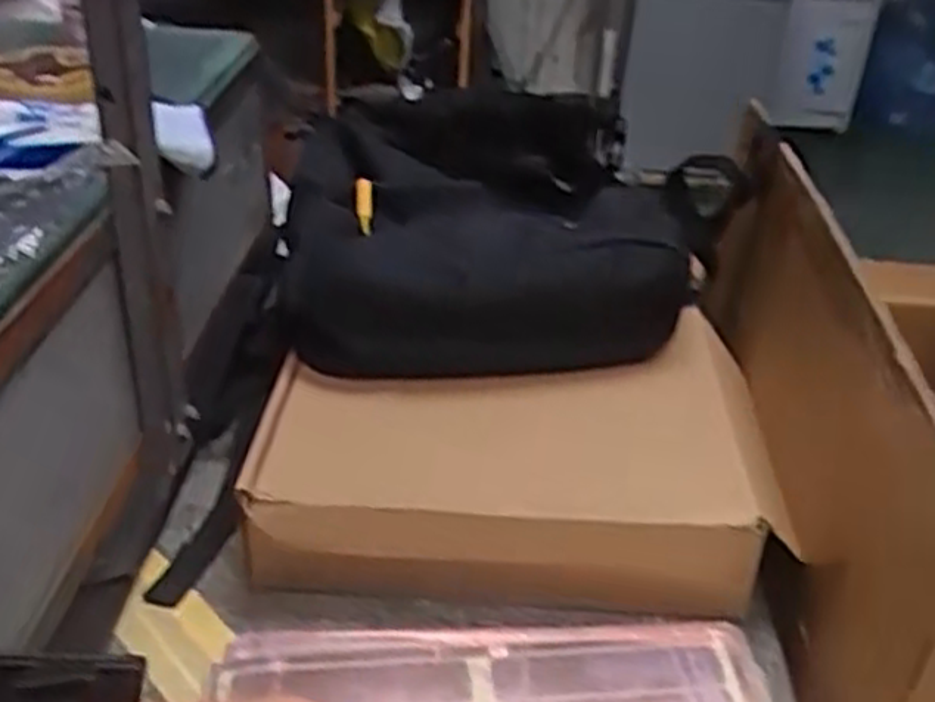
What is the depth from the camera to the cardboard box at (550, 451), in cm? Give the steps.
Opposite edges: (243, 527), (771, 462)
True size across the line of sight ≈ 37.8 cm
Apparent size = √((771 - 243)² + (527 - 462)²) = 532 px
Focal length ≈ 1000 px
Distance = focal length · true size / apparent size = 1000 · 37.8 / 532 = 71.1 cm
